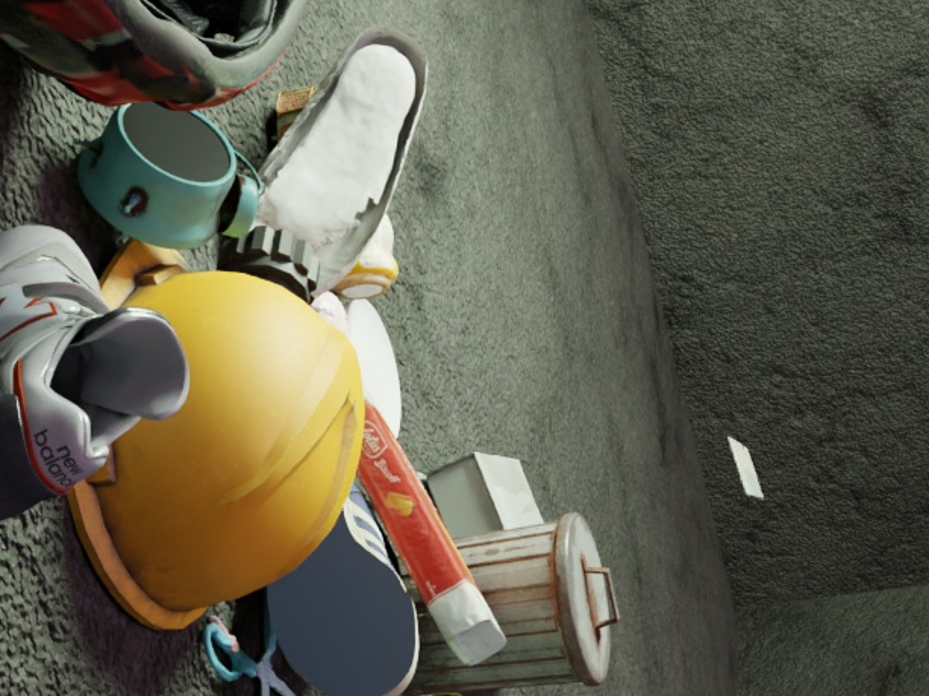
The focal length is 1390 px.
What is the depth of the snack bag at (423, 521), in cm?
98.8
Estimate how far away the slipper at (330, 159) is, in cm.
102.6
